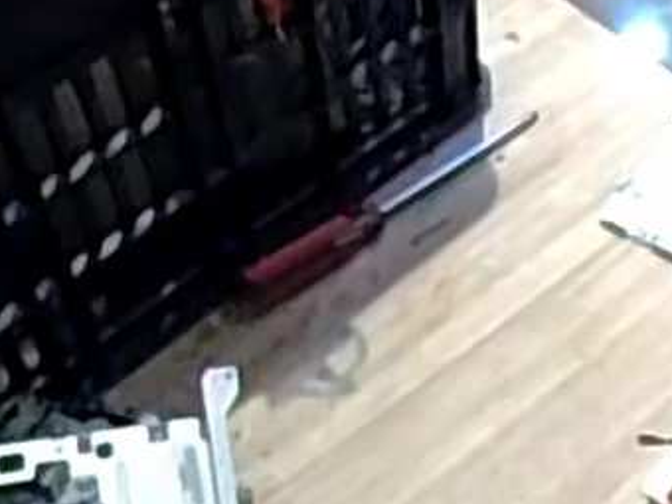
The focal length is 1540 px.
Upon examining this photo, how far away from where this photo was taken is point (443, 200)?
0.86 metres

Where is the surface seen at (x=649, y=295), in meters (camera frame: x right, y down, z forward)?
(0.161, 0.022, 0.789)

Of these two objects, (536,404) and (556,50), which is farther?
(556,50)

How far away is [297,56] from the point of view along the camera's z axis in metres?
0.76

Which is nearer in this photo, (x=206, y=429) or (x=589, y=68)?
(x=206, y=429)

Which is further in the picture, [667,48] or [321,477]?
[667,48]

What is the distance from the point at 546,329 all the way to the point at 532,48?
0.21m

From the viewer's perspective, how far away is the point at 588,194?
0.84 meters

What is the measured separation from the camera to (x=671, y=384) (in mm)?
755

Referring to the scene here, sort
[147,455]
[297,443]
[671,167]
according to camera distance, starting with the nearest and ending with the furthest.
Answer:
1. [147,455]
2. [297,443]
3. [671,167]

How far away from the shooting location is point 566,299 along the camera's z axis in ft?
2.62

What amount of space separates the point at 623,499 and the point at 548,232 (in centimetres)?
17.1

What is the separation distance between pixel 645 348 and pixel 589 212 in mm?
96

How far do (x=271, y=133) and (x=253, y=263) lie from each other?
0.258 ft

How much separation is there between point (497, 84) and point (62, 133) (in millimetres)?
309

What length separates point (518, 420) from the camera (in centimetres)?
75.5

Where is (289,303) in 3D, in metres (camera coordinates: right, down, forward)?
(-0.025, 0.027, 0.820)

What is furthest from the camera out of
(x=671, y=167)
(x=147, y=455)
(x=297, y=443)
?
(x=671, y=167)

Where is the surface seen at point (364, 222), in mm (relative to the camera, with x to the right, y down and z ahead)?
(16, -16, 838)

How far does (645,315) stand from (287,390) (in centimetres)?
18.6

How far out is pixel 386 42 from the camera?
801mm

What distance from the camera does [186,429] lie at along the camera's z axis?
0.70 meters

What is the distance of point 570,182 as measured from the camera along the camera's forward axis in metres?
0.85
